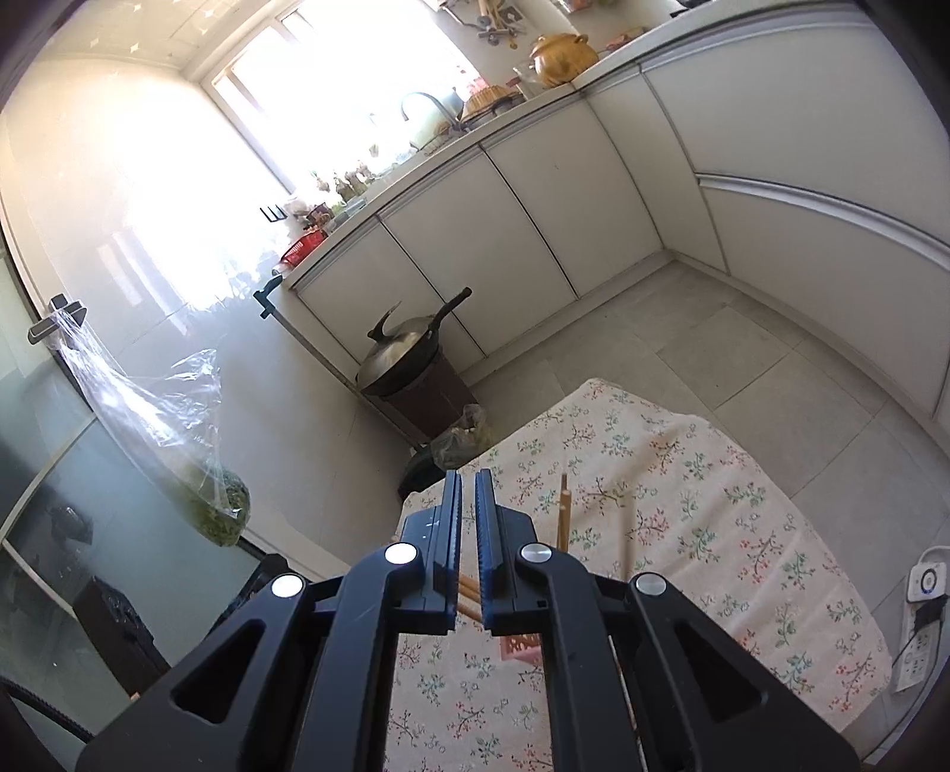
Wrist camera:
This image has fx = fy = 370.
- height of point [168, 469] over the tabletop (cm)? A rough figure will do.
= 40
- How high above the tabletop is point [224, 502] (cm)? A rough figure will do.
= 33
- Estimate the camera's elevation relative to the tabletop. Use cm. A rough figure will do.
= 42
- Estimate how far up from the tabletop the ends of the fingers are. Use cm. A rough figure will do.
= 33
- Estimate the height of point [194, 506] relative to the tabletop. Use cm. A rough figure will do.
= 35
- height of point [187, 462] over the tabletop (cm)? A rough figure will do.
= 39
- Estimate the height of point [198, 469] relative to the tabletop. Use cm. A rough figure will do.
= 37
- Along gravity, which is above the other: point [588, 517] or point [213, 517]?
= point [213, 517]
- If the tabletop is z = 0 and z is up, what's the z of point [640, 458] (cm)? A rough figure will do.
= 0
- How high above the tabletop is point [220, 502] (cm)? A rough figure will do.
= 33
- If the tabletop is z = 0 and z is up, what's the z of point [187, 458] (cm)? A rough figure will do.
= 39
